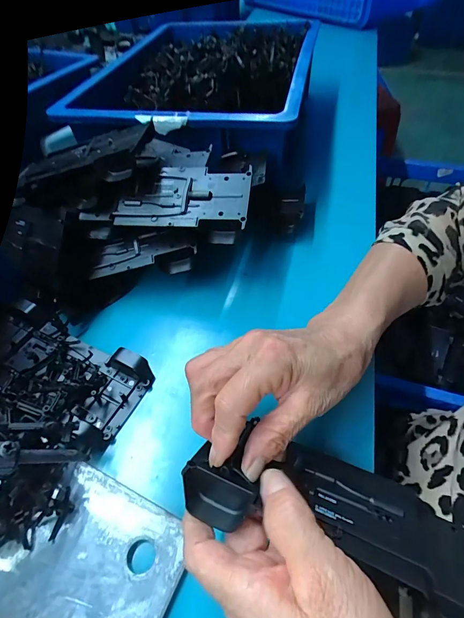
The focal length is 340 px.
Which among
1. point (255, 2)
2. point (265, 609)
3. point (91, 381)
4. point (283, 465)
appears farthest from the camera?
point (255, 2)

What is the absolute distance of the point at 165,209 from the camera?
32.2cm

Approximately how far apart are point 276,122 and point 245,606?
40.4 centimetres

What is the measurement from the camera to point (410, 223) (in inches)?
11.79

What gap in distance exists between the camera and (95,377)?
11.52 inches

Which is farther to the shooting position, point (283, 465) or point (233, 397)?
point (283, 465)

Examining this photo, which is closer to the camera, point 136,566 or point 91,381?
point 136,566

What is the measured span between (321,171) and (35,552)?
3.326 feet

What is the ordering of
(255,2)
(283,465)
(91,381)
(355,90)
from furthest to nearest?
(255,2)
(355,90)
(91,381)
(283,465)

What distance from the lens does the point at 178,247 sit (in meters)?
0.335

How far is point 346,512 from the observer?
0.187 m

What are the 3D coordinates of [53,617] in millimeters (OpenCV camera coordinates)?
(-107, 184, 200)

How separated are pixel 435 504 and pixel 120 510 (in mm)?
240

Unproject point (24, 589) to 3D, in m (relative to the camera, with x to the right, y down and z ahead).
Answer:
(-0.129, 0.175, 0.208)

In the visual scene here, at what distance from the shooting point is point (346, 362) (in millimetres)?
207

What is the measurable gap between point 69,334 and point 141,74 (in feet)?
1.625

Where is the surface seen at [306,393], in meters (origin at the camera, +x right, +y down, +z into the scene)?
(0.044, 0.049, 0.196)

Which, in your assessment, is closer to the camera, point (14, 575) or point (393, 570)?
point (393, 570)

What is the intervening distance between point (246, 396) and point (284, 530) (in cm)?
6.4

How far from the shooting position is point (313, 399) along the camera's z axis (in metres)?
0.197

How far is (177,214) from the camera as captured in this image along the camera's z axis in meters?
0.319

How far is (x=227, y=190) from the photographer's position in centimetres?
32.1

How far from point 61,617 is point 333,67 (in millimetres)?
806
